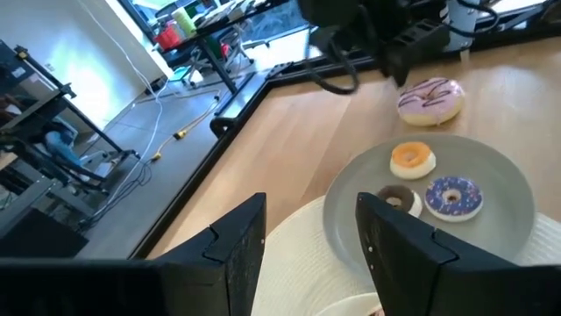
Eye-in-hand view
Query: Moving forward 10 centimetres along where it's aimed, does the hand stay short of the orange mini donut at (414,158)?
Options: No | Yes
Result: Yes
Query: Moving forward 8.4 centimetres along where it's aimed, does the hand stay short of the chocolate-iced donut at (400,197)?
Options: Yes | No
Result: Yes
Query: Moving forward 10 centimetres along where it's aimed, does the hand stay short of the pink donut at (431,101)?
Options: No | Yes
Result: Yes
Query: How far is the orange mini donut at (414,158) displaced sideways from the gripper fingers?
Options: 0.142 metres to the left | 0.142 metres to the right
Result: 0.142 metres to the right
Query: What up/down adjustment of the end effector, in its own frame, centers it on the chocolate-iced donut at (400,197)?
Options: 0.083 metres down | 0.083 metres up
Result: 0.083 metres down
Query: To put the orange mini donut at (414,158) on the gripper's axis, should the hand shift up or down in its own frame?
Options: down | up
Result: down
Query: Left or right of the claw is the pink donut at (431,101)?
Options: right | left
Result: right
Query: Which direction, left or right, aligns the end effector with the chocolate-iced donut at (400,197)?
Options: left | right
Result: right
